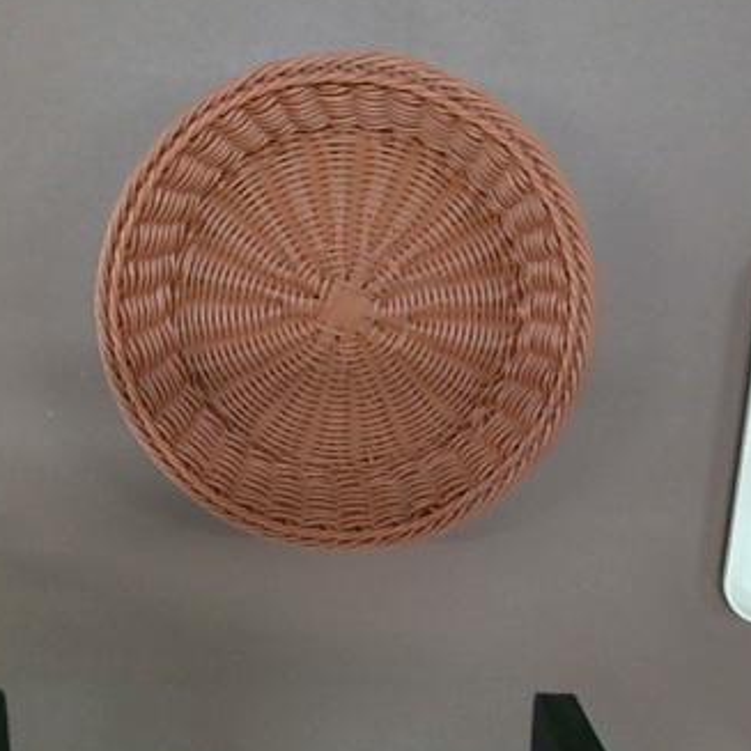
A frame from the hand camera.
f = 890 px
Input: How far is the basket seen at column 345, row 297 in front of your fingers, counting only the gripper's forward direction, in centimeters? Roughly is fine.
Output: Along the gripper's pointing direction, the basket seen at column 345, row 297 lies ahead of the fingertips by 42 cm.
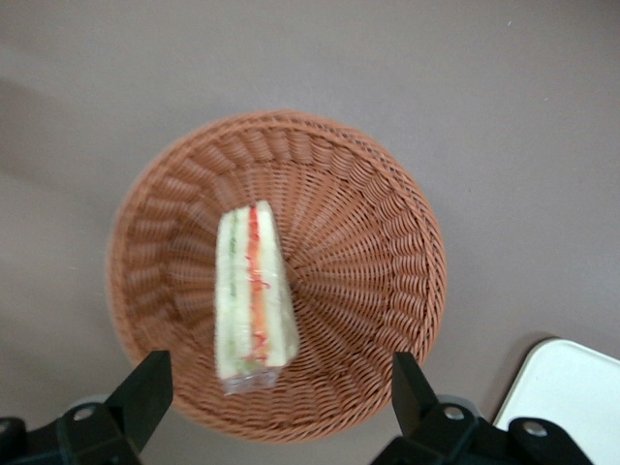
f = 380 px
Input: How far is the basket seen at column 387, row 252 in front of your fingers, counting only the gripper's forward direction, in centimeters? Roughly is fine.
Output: Along the gripper's pointing direction, the basket seen at column 387, row 252 lies ahead of the fingertips by 20 cm.
